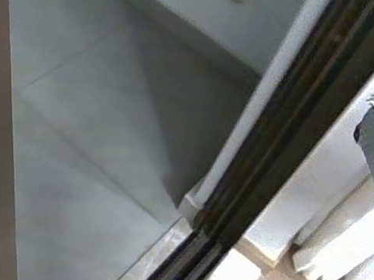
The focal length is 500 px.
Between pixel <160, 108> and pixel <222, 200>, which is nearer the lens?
pixel <222, 200>

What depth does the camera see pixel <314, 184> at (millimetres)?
1004 mm

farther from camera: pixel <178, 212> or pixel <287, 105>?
pixel <178, 212>

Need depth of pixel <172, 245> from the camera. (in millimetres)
1258 mm

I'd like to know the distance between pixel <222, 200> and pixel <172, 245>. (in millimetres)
192 mm

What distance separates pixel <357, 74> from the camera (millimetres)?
796 mm

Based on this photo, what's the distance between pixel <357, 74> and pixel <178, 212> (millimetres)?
654 mm

